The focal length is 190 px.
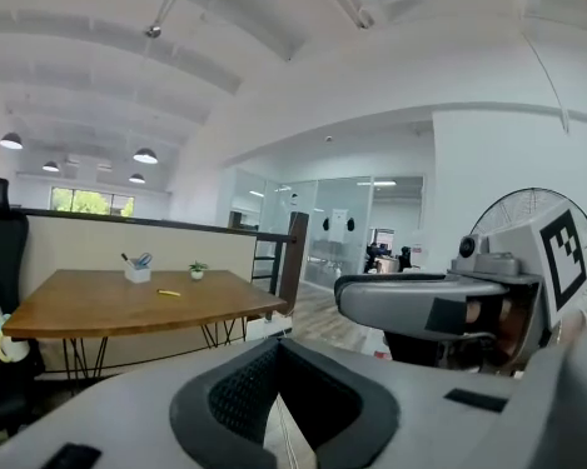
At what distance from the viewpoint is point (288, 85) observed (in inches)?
87.05

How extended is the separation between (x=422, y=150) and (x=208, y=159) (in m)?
4.090

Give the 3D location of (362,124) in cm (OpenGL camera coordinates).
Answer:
(68.8, 108.8, -169.2)

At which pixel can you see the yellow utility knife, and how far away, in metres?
(163, 292), 0.648 metres

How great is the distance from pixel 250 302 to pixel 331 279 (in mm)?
3218

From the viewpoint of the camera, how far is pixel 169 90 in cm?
284.6

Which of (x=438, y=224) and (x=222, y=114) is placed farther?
(x=222, y=114)

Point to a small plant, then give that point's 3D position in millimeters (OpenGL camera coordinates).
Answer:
[198, 269], at (-502, -184, -912)

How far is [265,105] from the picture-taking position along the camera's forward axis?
2.485 m

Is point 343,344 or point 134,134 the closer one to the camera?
point 343,344

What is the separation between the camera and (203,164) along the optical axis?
3.769 meters

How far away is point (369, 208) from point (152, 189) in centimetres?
659.9

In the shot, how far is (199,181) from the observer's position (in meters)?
4.036

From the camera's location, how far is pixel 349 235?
362.1 cm

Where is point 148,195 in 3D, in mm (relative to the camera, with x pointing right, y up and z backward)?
(-4863, 1382, -5293)

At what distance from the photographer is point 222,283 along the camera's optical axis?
95.0cm

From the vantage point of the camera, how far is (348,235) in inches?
143.29

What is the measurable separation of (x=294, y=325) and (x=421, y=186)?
3.367 m

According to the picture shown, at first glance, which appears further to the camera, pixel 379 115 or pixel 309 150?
pixel 309 150

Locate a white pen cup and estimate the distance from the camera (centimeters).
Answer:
(135, 272), 66.9 centimeters

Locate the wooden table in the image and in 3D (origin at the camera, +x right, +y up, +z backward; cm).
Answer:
(125,309), at (-53.8, -23.9, -44.7)
